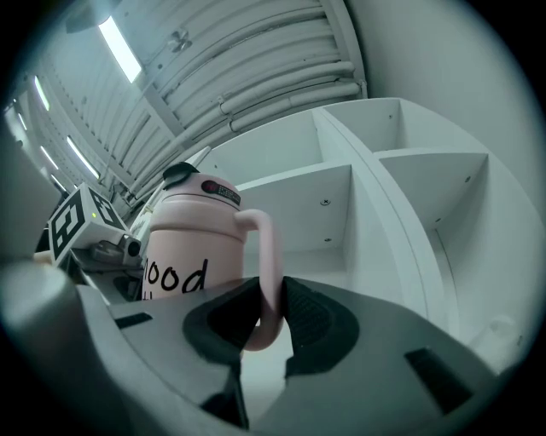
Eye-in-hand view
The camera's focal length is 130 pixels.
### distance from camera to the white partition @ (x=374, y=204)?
9.1 centimeters

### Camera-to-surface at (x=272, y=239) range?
10.0 centimeters

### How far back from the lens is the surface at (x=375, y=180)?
9.7 centimeters

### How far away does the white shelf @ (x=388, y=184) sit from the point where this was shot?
8.9 centimeters

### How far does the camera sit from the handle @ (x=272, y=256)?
9.7 centimeters

